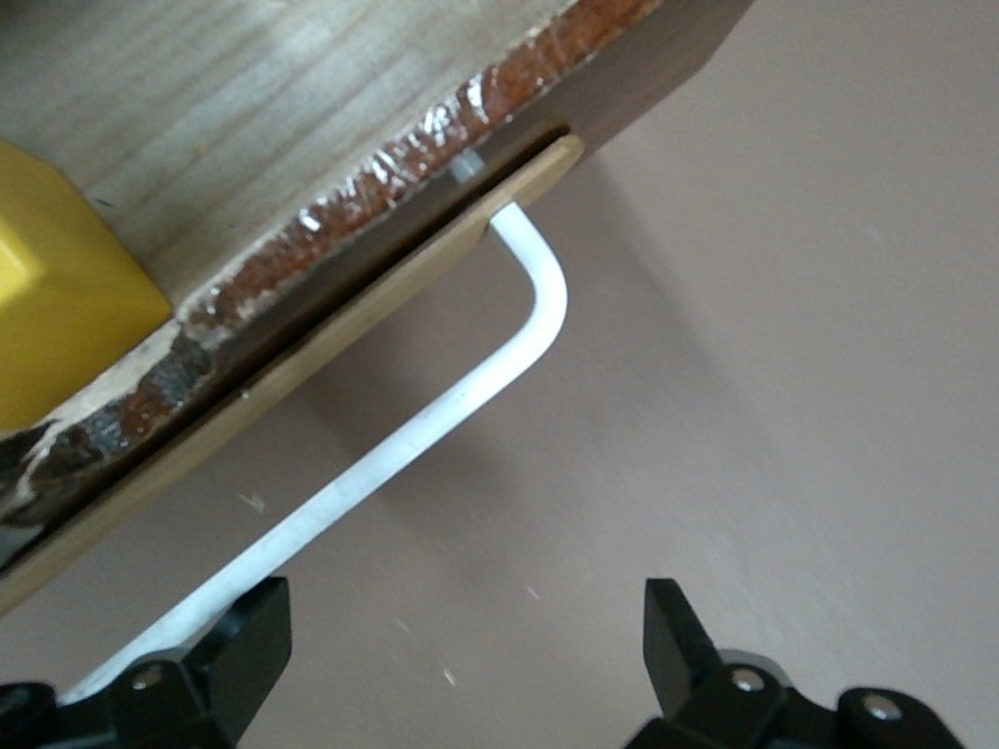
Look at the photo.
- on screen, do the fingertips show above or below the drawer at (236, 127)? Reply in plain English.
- In the shot, the fingertips are below the drawer at (236, 127).
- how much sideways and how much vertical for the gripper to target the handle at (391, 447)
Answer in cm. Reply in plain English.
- To line the gripper up with the handle at (391, 447), it should move 1.4cm left and 5.1cm up.
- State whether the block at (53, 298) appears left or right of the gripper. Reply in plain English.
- With respect to the fingers, the block at (53, 298) is located on the left.
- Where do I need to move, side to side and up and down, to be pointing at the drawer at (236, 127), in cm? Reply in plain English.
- To face the drawer at (236, 127) head-on, the hand should translate 8.0cm left and 14.4cm up.
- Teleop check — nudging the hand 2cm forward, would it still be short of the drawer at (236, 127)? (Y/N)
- Y
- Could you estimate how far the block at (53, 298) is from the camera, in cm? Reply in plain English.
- Relative to the camera, the block at (53, 298) sits at a depth of 13.6cm.
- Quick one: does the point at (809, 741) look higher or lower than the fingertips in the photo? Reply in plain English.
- In the photo, the point at (809, 741) appears lower than the fingertips.
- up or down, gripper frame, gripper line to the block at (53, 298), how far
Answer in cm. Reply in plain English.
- According to the wrist camera, the block at (53, 298) sits relative to the claw's center line at 8.3cm up.
